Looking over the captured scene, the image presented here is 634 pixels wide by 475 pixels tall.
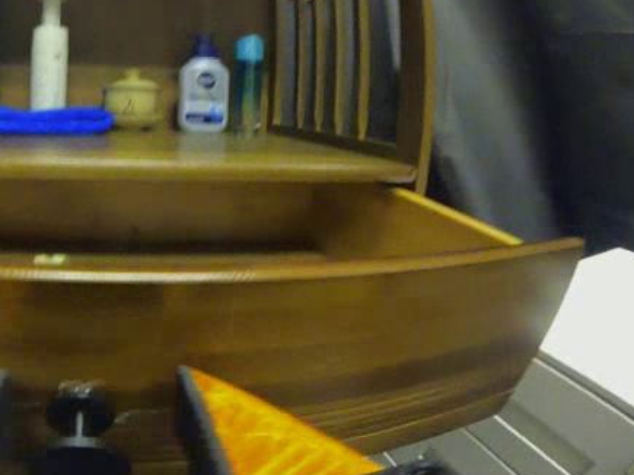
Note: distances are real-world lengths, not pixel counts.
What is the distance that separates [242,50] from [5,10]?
1.084ft

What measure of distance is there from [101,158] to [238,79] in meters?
0.313

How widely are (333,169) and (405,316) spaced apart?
0.204m

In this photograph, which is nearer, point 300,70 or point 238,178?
point 238,178

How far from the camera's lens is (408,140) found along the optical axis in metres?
0.407

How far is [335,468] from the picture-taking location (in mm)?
101

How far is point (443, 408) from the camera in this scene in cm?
24.7

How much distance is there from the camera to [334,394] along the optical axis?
7.94 inches

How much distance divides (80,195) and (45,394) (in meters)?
0.331

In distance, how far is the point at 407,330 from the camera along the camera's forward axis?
205mm

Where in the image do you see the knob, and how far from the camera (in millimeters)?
(80, 410), 144 millimeters

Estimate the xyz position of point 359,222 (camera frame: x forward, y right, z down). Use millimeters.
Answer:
(449, 40, -15)

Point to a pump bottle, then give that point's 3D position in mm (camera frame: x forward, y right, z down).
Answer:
[48, 51], at (432, -284, -242)

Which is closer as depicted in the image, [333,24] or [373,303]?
[373,303]

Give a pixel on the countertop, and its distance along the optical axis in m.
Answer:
(94, 156), 0.318 m

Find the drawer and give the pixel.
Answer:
[94,330]

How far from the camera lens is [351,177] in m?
0.386

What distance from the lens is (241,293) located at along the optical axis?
0.530ft

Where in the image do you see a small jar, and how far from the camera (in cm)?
(134,101), 50.8 cm

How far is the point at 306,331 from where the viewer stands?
7.10 inches

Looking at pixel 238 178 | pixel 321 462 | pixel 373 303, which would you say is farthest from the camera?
pixel 238 178

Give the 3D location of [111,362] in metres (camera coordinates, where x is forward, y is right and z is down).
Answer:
(0.151, -0.068, 0.052)

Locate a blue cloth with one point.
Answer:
(48,120)
